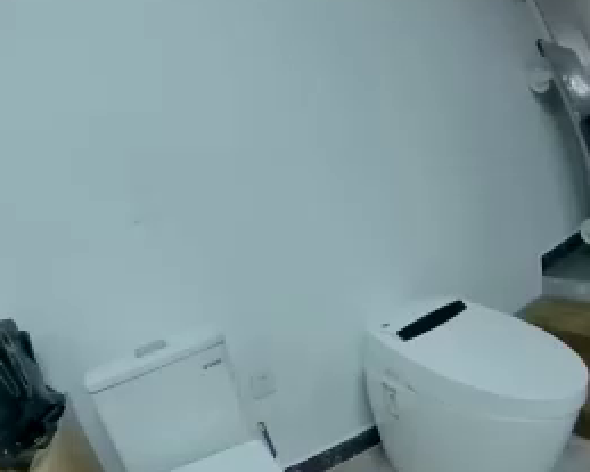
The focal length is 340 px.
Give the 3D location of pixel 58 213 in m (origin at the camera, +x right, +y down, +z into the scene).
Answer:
(-0.615, -0.097, 0.797)

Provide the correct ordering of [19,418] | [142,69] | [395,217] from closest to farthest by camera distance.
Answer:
1. [19,418]
2. [142,69]
3. [395,217]

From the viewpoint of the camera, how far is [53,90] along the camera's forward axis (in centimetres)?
83.2

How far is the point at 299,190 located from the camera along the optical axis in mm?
1163

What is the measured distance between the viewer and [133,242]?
892 mm

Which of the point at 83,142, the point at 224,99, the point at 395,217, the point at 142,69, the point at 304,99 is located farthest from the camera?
the point at 395,217

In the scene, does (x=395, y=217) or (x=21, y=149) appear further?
(x=395, y=217)

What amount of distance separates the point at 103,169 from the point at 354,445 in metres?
1.277

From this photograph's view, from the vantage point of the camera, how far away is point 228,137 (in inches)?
42.05

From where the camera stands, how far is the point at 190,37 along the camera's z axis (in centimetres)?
105.5

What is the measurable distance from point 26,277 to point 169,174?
1.661 ft

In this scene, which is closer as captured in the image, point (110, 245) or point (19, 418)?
point (19, 418)

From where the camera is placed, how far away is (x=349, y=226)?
1.242 metres

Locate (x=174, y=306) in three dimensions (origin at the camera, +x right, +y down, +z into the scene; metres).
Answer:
(-0.330, 0.194, 0.930)

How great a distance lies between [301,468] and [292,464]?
0.158 ft

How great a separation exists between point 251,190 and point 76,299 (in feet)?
2.005

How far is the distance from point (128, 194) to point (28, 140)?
0.332 metres

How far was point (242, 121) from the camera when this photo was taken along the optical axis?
3.597 feet

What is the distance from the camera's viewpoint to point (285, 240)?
112.1 cm

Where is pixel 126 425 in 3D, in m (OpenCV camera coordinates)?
(-0.360, 0.434, 0.646)

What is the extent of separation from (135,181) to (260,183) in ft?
1.230

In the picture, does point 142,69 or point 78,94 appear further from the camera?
point 142,69

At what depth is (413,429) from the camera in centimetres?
95.7
